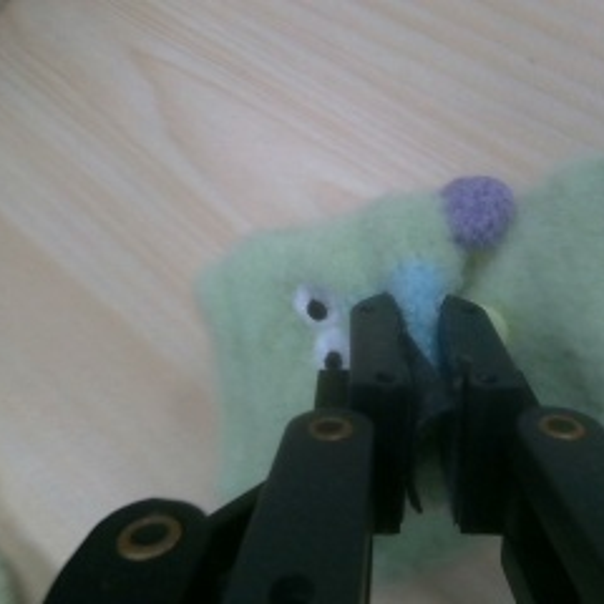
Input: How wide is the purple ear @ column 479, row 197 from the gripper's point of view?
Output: 1.6 centimetres.
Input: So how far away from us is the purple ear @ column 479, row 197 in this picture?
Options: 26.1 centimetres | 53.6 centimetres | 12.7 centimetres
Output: 12.7 centimetres
